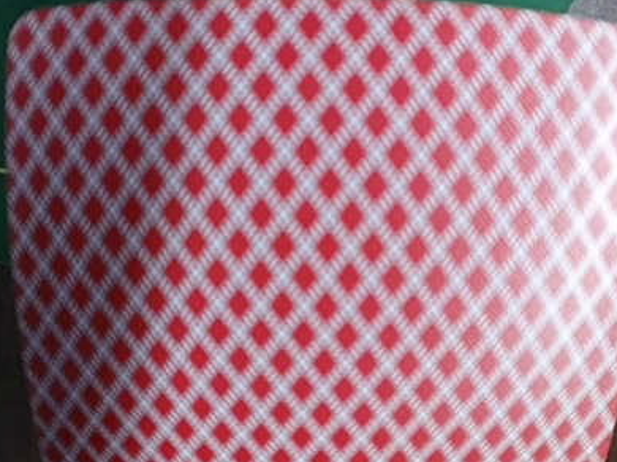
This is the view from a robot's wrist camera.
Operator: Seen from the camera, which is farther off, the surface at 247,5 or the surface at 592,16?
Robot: the surface at 592,16
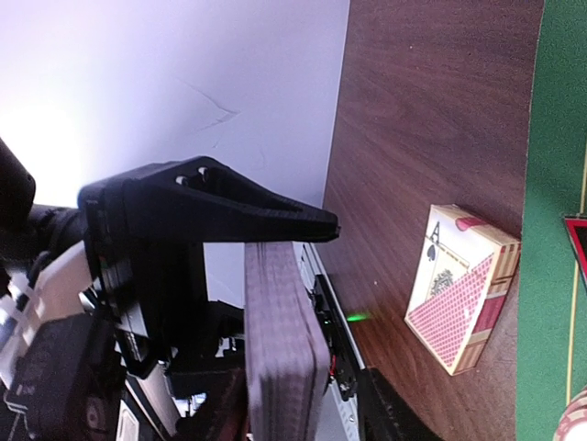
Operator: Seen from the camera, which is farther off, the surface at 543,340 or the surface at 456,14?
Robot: the surface at 456,14
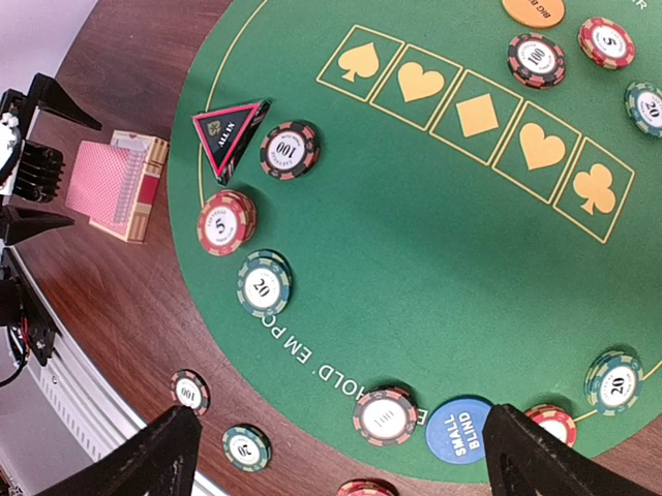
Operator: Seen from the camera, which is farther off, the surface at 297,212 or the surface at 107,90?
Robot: the surface at 107,90
